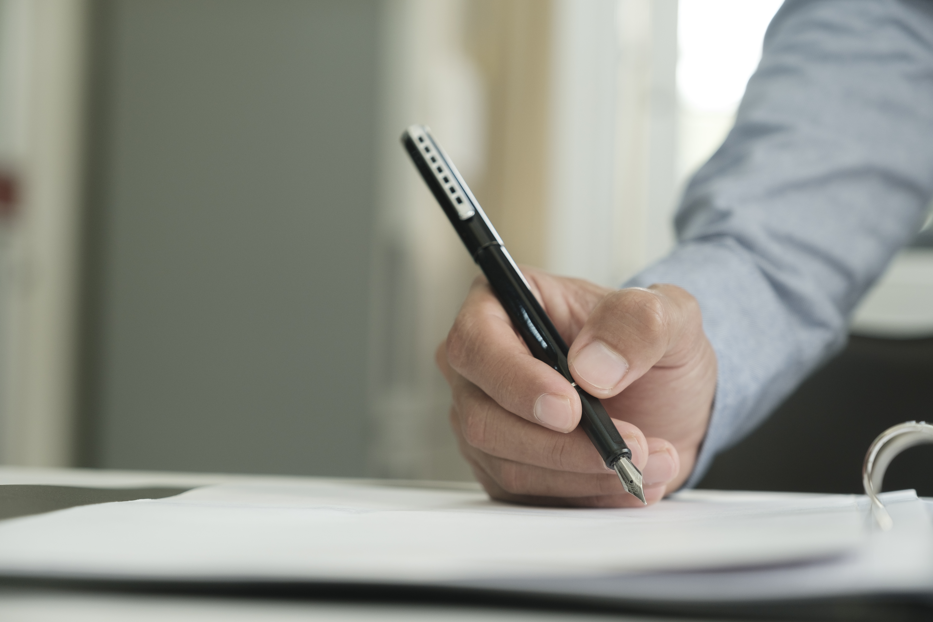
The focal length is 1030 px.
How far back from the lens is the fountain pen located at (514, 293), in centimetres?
33.2cm.
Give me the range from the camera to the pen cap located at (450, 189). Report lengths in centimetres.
34.3cm.
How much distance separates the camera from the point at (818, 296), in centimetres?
42.2cm.
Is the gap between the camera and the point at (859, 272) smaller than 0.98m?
Yes.
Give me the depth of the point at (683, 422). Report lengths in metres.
0.359m.
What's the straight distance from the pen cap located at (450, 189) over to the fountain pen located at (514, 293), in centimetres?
4.2cm.
